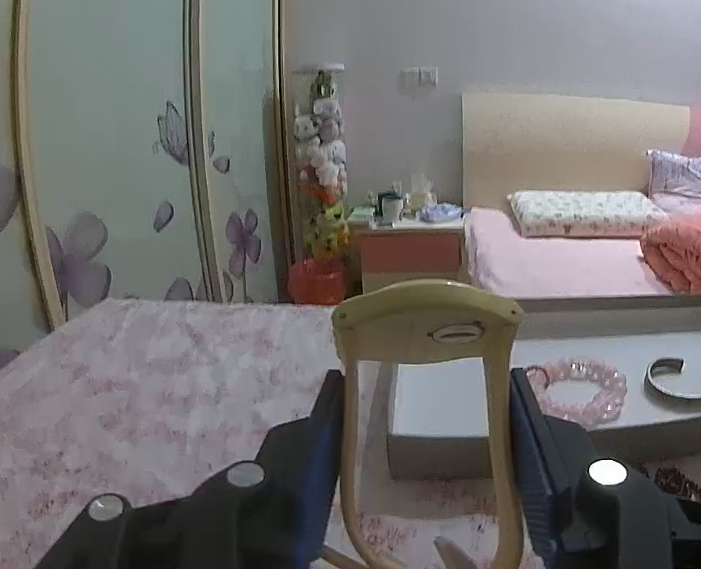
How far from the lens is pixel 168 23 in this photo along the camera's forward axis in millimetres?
1291

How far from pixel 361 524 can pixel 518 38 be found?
2312 millimetres

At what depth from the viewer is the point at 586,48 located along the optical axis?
6.327 feet

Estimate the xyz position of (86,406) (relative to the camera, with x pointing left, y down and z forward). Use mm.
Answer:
(230, 104, 361)

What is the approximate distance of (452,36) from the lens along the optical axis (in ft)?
6.715

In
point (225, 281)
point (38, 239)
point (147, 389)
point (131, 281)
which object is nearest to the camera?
point (147, 389)

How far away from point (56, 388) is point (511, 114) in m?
2.147

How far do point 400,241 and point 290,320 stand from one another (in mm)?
1580

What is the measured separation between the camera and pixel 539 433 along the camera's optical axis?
84 mm

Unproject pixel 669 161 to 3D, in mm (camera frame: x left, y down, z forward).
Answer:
(-1486, -584, 1859)

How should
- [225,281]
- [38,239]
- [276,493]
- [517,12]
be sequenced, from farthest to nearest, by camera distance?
[517,12] → [225,281] → [38,239] → [276,493]

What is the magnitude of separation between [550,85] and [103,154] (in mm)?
1944

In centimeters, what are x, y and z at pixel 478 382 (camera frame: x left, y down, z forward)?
(-10.0, 7.9, 36.8)

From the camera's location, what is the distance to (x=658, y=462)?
0.246 meters

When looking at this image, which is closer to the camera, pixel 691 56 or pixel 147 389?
pixel 147 389

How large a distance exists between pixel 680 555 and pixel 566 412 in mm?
270

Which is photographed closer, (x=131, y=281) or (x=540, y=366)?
(x=540, y=366)

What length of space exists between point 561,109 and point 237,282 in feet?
5.398

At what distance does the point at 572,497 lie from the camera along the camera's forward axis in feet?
0.223

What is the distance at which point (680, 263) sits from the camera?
1.200 m

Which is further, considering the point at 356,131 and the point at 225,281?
the point at 356,131

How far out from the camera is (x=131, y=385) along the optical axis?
1.297ft

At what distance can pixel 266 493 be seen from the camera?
74mm
